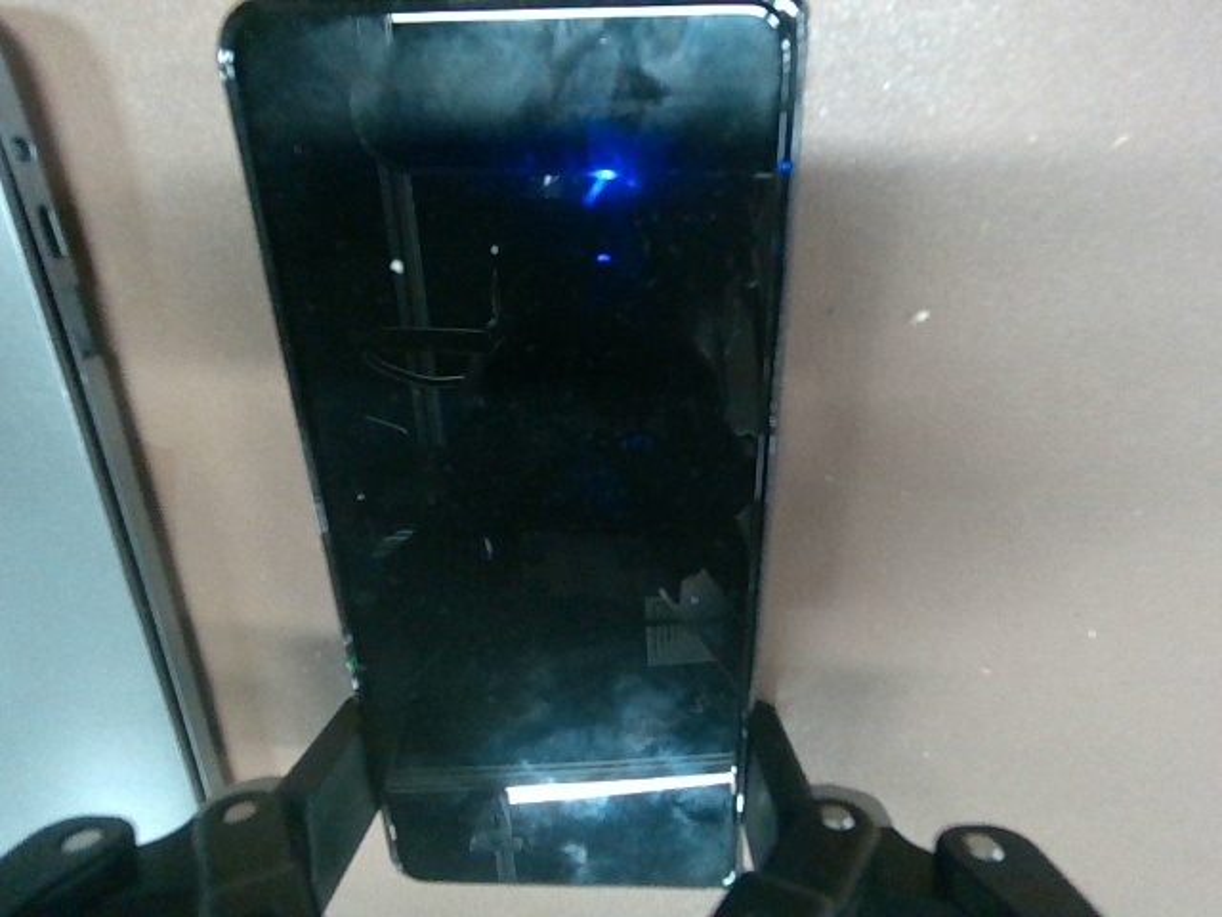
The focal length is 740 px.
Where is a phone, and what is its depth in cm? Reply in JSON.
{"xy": [520, 209], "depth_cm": 9.2}
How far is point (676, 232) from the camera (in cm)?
9.4
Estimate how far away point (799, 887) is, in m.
0.090
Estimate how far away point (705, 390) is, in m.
0.104
